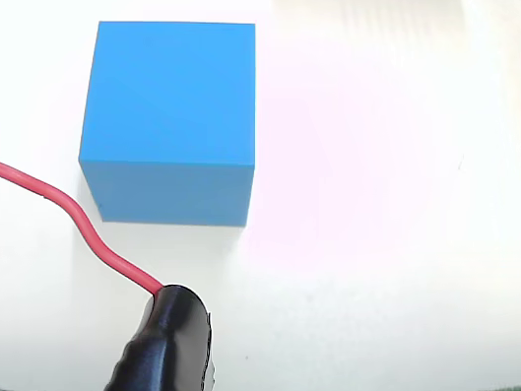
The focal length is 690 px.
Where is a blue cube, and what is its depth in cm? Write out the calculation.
Position in the image: (168, 117)
Edge pixels: (84, 120), (254, 125)
Span in pixels = √((254 - 84)² + (125 - 120)²) = 170 px
Actual span ≈ 5.3 cm
Depth = focal length × actual span / span in pixels = 690 × 5.3 / 170 = 21.5 cm
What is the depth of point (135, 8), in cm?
29.3
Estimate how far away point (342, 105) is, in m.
0.28
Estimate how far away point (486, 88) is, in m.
0.29
